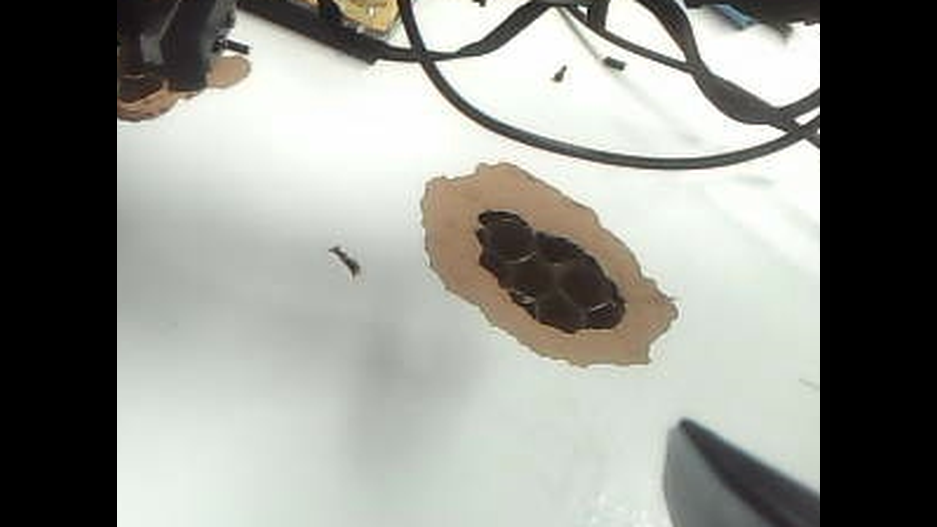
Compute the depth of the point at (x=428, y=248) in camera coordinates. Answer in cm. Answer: The estimated depth of the point at (x=428, y=248) from the camera is 46.2 centimeters.
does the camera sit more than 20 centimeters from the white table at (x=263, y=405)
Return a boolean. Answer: true
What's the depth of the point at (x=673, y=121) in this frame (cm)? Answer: The range from the camera to the point at (x=673, y=121) is 56.5 centimeters.
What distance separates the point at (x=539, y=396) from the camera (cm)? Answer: The camera is separated from the point at (x=539, y=396) by 42.9 centimeters.
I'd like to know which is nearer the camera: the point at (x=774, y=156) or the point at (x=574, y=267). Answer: In the comparison between the point at (x=774, y=156) and the point at (x=574, y=267), the closer to the camera is the point at (x=574, y=267).
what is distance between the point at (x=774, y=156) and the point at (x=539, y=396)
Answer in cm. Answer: Measured in 3D, the distance from the point at (x=774, y=156) to the point at (x=539, y=396) is 21.8 centimeters.
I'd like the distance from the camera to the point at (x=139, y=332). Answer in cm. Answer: From where the picture was taken, the point at (x=139, y=332) is about 39.2 centimeters away.
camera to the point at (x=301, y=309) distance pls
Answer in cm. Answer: The point at (x=301, y=309) is at a depth of 42.1 centimeters.
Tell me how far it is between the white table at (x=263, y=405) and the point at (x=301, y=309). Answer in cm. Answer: The Euclidean distance from the white table at (x=263, y=405) to the point at (x=301, y=309) measures 4.7 centimeters.
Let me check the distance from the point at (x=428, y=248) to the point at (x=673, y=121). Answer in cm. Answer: The distance from the point at (x=428, y=248) to the point at (x=673, y=121) is 17.3 centimeters.
